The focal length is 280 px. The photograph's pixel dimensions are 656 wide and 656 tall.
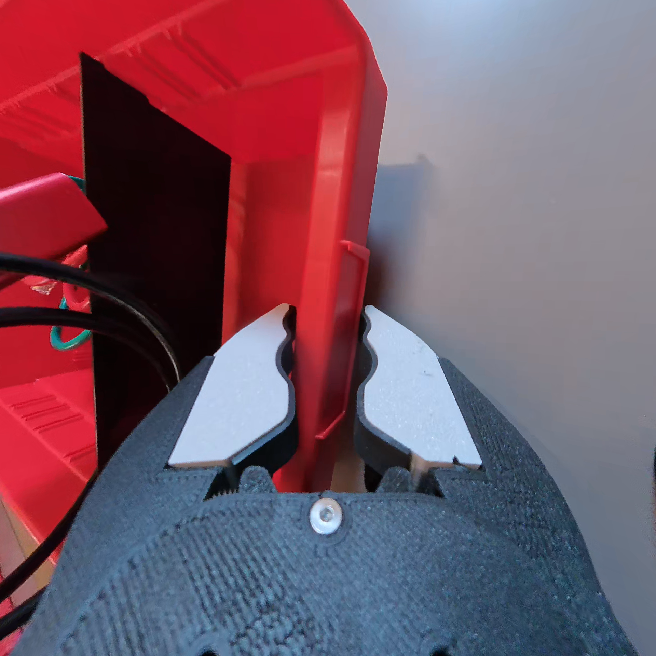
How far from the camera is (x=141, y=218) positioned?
0.13m

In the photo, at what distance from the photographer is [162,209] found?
5.28 inches

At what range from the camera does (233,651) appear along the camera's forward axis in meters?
0.04

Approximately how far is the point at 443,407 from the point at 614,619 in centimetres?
4.2

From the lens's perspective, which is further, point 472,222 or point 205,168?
point 205,168

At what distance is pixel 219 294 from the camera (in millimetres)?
178

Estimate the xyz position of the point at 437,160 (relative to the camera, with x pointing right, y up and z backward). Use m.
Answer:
(0.051, 0.077, -0.127)

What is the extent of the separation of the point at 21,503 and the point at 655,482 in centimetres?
27.9

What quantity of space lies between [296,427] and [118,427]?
0.385ft

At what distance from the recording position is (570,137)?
0.10 metres

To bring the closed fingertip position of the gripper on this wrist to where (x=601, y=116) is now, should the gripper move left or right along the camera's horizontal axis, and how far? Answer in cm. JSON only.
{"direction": "right", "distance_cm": 10.0}

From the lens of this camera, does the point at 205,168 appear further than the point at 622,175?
Yes

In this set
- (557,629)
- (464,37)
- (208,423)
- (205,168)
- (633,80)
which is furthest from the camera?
(205,168)

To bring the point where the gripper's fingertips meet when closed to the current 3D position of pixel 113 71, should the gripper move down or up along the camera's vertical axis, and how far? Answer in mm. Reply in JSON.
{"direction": "up", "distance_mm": 93}

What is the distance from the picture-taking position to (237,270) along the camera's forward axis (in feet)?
0.58

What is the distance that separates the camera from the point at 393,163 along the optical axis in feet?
0.45

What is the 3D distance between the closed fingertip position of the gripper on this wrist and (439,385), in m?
0.07

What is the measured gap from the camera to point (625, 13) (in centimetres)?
9.5

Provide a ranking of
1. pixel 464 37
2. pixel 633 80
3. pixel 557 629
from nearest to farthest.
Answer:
pixel 557 629
pixel 633 80
pixel 464 37

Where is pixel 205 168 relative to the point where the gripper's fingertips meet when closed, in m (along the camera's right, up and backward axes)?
(-0.066, 0.078, -0.005)

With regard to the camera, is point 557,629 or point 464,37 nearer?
point 557,629

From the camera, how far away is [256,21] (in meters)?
0.08

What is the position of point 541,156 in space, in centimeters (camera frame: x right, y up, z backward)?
(8.5, 6.8, -10.9)

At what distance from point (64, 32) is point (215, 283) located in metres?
0.11

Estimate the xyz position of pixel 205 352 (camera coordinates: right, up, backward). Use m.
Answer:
(-0.080, -0.016, -0.180)

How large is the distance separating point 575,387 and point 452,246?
0.249 feet
